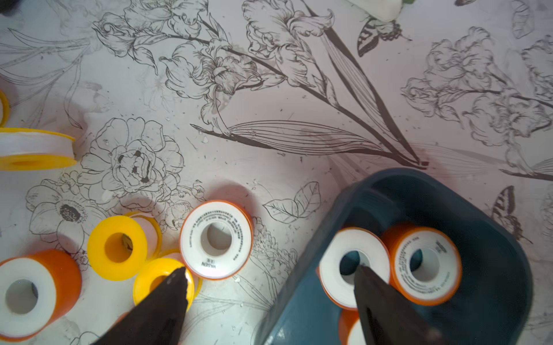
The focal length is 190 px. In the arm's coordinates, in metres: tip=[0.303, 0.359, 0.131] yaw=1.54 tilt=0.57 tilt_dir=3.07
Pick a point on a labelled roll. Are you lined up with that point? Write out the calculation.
Labelled roll: pixel (206, 235)
Spot straight below the gripper: (269, 231)
Offset right in the image ≈ -0.067 m
Offset up in the image ≈ -0.003 m
Image right, in the arm's axes = (cos(yaw), sin(yaw)) = (cos(1.54), sin(1.54)) = (0.031, 1.000)
Image up, in the arm's axes = (-sin(yaw), cos(yaw)) = (-1.000, 0.031)
Move = offset right × image right + offset up × image up = -0.067 × (0.031, 1.000) + (-0.003) × (-1.000, 0.031) = (0.001, -0.067) m
Goal = tip + move = (0.303, 0.359) + (0.001, -0.067) = (0.304, 0.292) m
Length of the move = √(0.001² + (-0.067)²) = 0.067 m
Lined up (within 0.02 m)? 0.067 ≥ 0.02, so no
